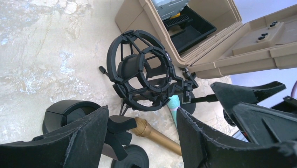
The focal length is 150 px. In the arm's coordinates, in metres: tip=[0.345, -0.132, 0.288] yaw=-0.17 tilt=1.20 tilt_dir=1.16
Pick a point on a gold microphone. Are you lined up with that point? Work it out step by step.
Gold microphone: at (154, 134)
Spot straight below the gripper: (119, 115)
Error right in the picture ≈ 0.179 m
Error up in the picture ≈ -0.032 m
Picture right, in the arm's axes = (cos(yaw), sin(yaw)) = (cos(-0.17), sin(-0.17)) = (0.986, -0.169)
Picture up, in the arm's axes = (-sin(yaw), cos(yaw)) = (0.169, 0.986)
Move = error right × picture right + error up × picture up = 0.179 × (0.986, -0.169) + (-0.032) × (0.169, 0.986) = (0.171, -0.062) m
Target = tip + move = (0.345, -0.132) + (0.171, -0.062) = (0.516, -0.194) m
Distance to move = √(0.171² + (-0.062)²) = 0.182 m
Lined up (within 0.02 m)? 0.182 ≥ 0.02, so no
